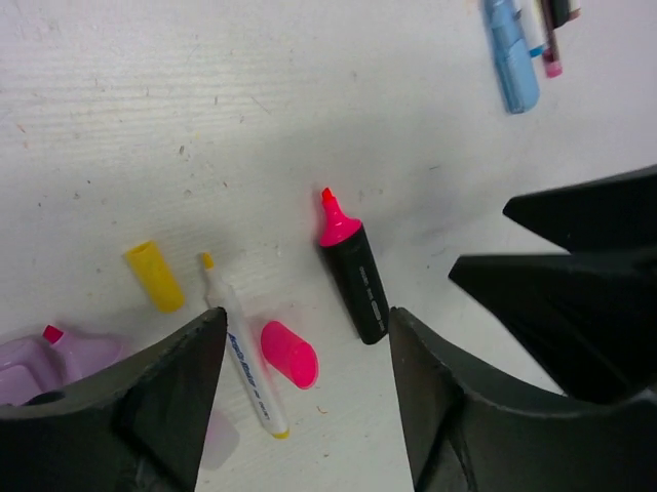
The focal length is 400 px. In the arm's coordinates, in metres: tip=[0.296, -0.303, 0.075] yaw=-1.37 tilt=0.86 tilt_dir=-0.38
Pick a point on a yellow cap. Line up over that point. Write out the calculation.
Yellow cap: at (147, 261)
Where the gripper would land: (249, 281)
Gap right in the picture ≈ -0.047 m
Gap up in the picture ≈ 0.015 m
Picture right, in the arm's axes = (cos(yaw), sin(yaw)) = (cos(-1.37), sin(-1.37)) = (0.199, -0.980)
Picture up, in the arm's axes = (-sin(yaw), cos(yaw)) = (0.980, 0.199)
Move = gap right * picture right + gap up * picture up = -0.047 * (0.199, -0.980) + 0.015 * (0.980, 0.199) = (0.005, 0.049) m
New position = tip + move = (0.296, -0.303) + (0.005, 0.049) = (0.301, -0.254) m
Length of the move = sqrt(0.005^2 + 0.049^2) = 0.049 m
Lined up before the move (within 0.02 m)? 0.049 >= 0.02, so no
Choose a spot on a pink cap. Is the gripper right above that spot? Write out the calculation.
Pink cap: at (288, 353)
Where the gripper would land: (249, 281)
Gap right in the picture ≈ 0.010 m
Gap up in the picture ≈ -0.032 m
Picture right, in the arm's axes = (cos(yaw), sin(yaw)) = (cos(-1.37), sin(-1.37)) = (0.199, -0.980)
Picture up, in the arm's axes = (-sin(yaw), cos(yaw)) = (0.980, 0.199)
Move = gap right * picture right + gap up * picture up = 0.010 * (0.199, -0.980) + (-0.032) * (0.980, 0.199) = (-0.029, -0.016) m
New position = tip + move = (0.296, -0.303) + (-0.029, -0.016) = (0.267, -0.319) m
Length of the move = sqrt((-0.029)^2 + (-0.016)^2) = 0.033 m
Lined up (within 0.02 m)? 0.033 >= 0.02, so no
